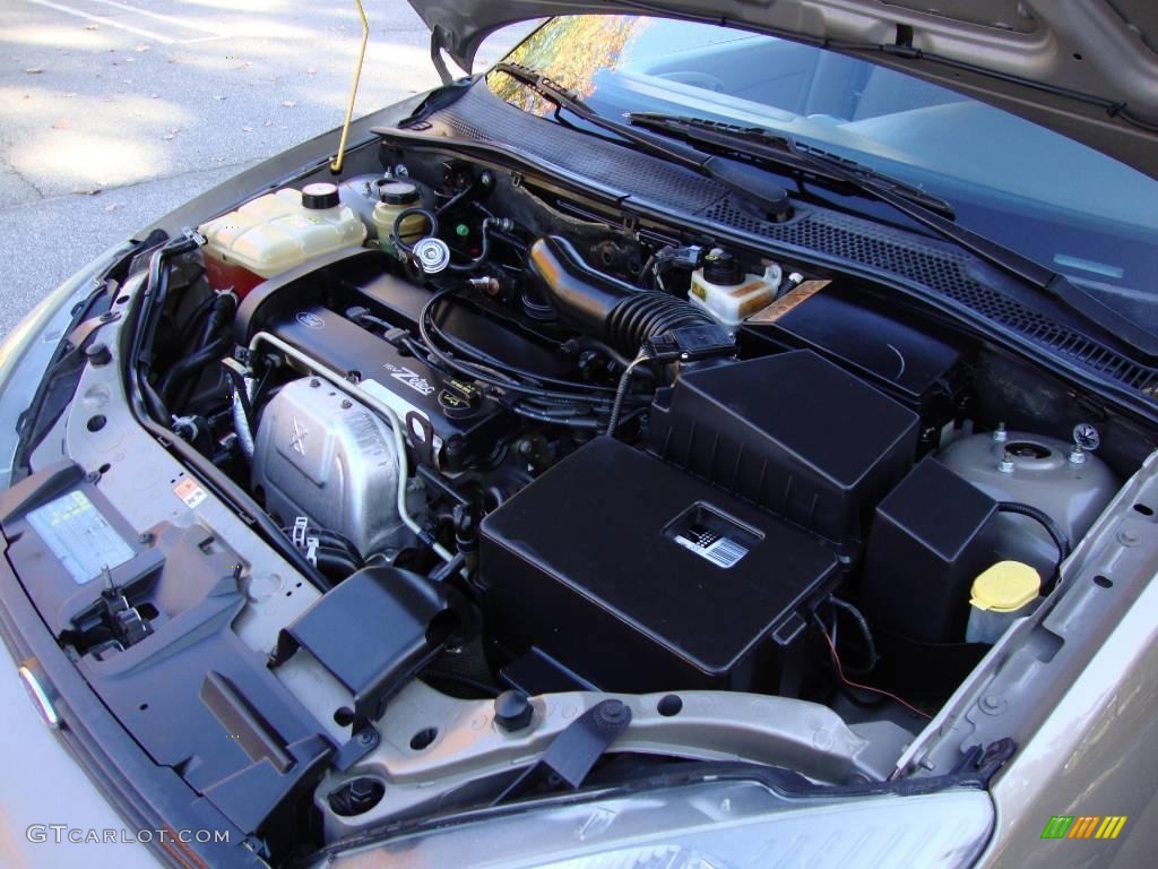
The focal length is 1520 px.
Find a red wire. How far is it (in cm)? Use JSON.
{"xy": [866, 686], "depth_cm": 128.2}
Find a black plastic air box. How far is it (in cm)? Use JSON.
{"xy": [649, 577], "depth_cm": 121.2}
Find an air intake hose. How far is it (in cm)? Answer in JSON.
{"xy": [608, 300], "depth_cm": 147.4}
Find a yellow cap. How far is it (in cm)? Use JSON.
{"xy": [1005, 586], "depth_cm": 117.3}
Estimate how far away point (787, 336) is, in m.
1.418
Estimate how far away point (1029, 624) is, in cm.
113.7
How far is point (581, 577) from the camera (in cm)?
121.7
